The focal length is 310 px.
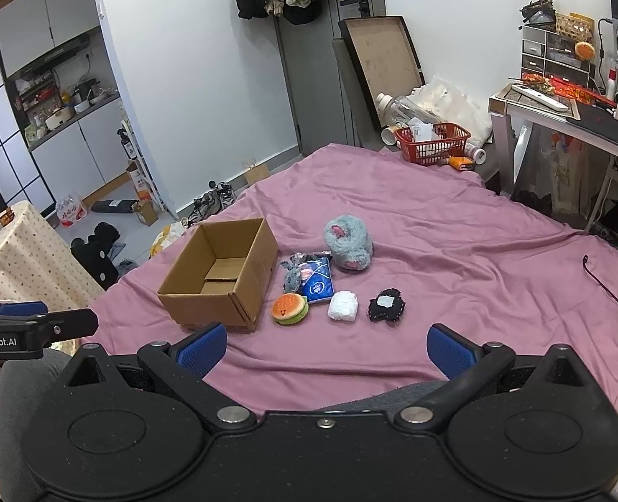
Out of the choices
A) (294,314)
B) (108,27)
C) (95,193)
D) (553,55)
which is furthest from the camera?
(95,193)

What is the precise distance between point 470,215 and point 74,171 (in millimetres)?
2721

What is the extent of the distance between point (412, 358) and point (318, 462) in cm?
39.2

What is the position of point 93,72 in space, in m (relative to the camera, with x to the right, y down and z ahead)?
(-1.985, -1.602, 1.964)

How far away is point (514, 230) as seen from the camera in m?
0.53

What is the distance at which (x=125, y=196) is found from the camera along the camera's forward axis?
2.09 m

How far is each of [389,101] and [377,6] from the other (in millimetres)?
537

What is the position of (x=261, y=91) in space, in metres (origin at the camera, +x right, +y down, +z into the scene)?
(-0.286, -0.916, 1.623)

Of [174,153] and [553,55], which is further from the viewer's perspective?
[174,153]

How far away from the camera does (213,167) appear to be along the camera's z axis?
65.34 inches

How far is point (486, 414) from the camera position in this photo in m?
0.05

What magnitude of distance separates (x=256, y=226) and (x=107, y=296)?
0.41 m

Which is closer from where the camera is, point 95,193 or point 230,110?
point 230,110

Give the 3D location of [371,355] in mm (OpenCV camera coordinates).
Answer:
(86, 145, 412)

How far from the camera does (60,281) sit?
682 millimetres

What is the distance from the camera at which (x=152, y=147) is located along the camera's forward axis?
1371 mm

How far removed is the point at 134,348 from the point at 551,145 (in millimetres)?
1224

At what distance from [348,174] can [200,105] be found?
3.581ft

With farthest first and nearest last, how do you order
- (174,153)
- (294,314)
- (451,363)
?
(174,153), (294,314), (451,363)

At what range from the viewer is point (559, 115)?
436 millimetres

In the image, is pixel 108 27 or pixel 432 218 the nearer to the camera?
pixel 432 218

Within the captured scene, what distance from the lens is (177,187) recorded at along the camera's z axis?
1567 millimetres

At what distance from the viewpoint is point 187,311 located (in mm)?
475
